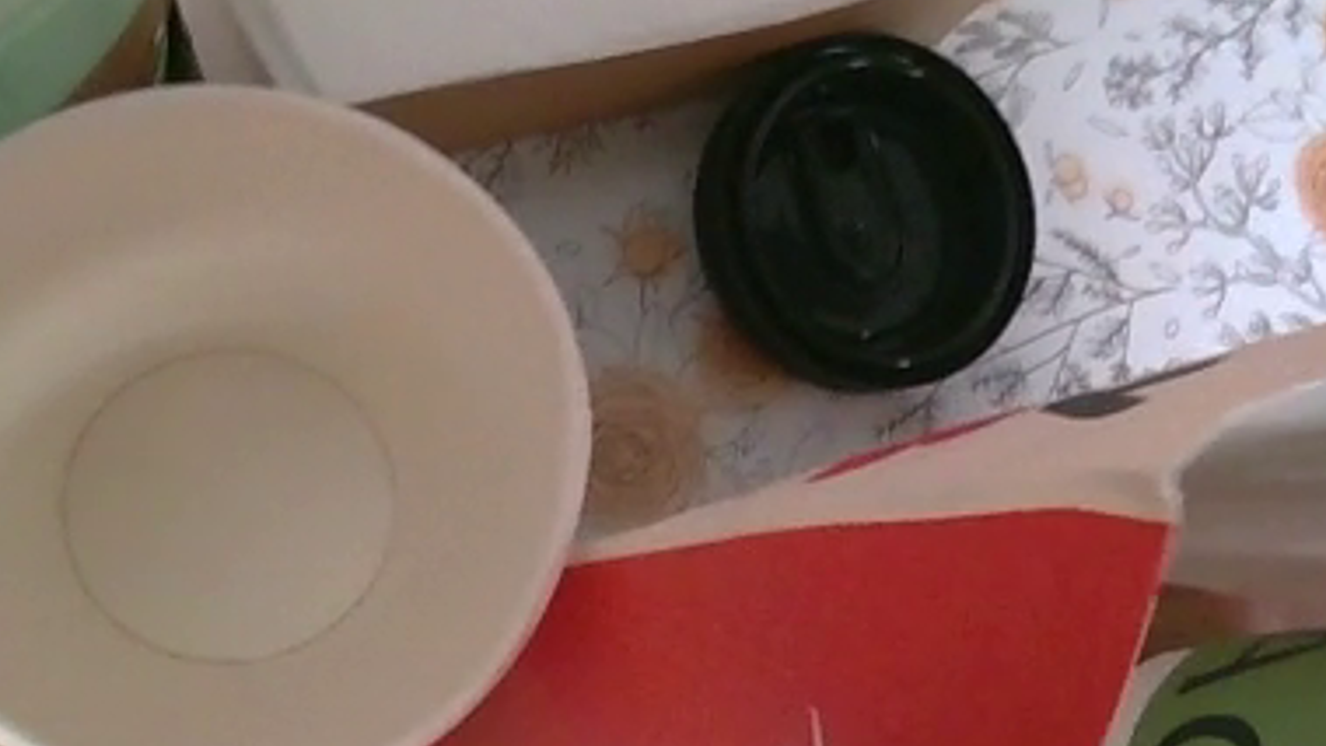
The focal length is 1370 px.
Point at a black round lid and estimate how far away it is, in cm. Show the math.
Position in the image: (862, 183)
Opposite edges: (865, 36), (865, 390)
Size in the image = 390 − 36 = 354 px
Real size ≈ 8.9 cm
Depth = focal length × real size ÷ size in the image = 1370 × 8.9 ÷ 354 = 34.4 cm
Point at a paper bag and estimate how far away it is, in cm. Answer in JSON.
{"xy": [806, 709], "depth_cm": 10.0}
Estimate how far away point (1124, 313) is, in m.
0.408
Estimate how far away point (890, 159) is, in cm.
36.1
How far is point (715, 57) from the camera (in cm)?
33.1
